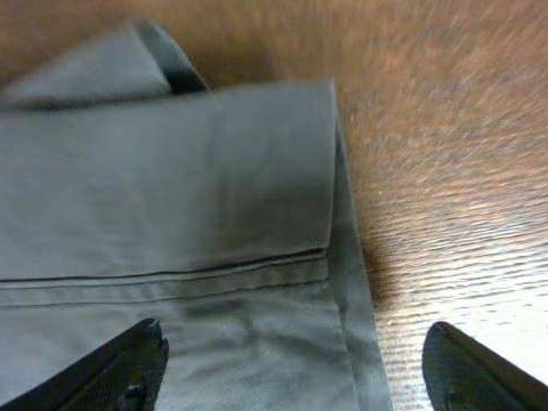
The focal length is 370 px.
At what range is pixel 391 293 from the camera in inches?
4.36

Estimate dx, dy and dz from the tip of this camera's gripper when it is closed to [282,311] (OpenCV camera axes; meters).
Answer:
(-0.002, -0.002, 0.020)

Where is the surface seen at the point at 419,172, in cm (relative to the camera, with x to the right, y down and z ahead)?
(4.2, -0.9, 10.6)

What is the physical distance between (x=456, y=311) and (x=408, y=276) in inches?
0.72

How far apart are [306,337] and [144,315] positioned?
52 mm

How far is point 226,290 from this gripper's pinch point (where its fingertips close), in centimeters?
3.0

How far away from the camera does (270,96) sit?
10.6 cm

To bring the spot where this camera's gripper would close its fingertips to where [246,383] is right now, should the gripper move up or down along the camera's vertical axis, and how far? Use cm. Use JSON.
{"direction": "down", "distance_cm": 2.2}

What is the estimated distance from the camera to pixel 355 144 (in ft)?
0.350

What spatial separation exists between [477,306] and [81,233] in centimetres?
12.5

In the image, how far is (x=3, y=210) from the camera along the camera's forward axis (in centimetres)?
12.2

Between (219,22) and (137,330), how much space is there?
0.085m

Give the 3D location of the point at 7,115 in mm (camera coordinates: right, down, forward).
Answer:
(-82, -28, 117)

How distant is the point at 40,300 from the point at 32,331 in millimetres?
11

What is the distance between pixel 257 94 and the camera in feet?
0.349

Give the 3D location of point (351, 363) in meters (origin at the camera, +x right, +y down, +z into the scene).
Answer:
(0.024, 0.049, 0.113)

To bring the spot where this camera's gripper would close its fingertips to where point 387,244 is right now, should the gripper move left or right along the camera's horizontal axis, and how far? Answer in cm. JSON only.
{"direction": "right", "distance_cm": 2.9}

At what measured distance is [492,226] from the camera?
0.345ft

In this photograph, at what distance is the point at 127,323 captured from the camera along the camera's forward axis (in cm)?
12.1

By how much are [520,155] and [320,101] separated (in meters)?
0.060

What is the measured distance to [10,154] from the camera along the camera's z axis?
0.119 m

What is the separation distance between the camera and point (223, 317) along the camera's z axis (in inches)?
4.61
